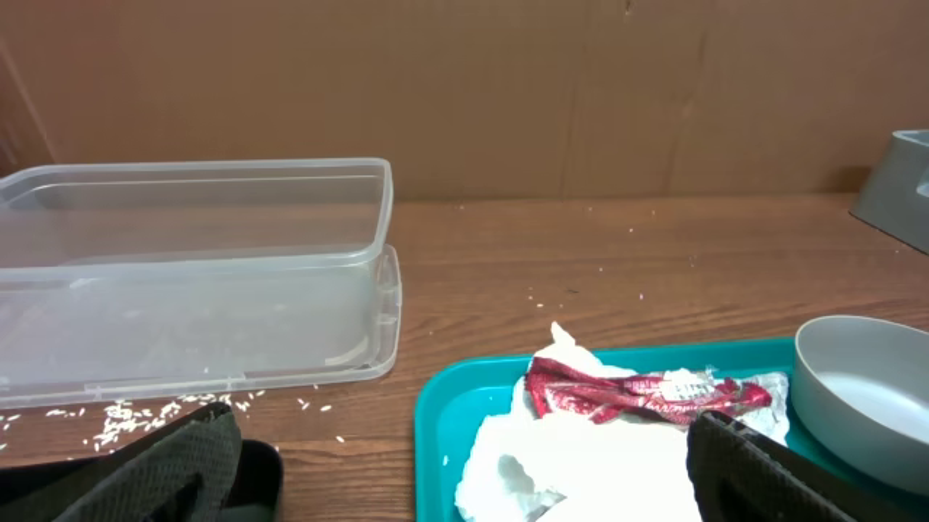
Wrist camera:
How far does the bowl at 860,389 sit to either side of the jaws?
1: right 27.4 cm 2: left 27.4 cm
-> 1
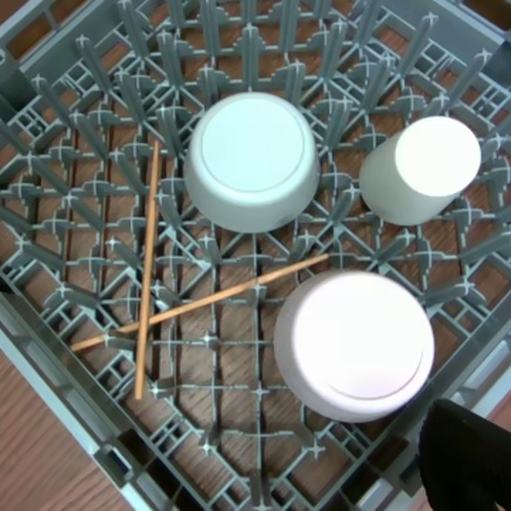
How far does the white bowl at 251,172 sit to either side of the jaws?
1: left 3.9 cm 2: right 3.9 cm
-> 2
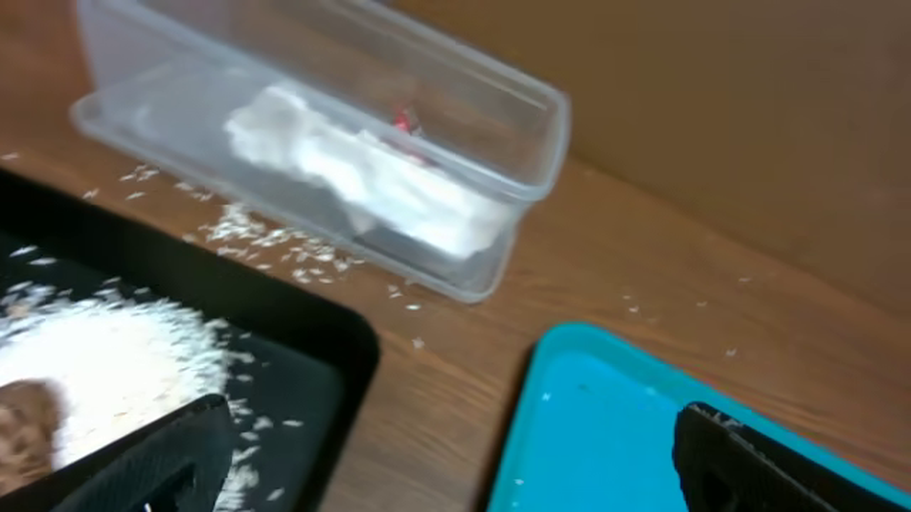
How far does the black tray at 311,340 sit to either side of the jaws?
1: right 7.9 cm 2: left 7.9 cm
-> 2
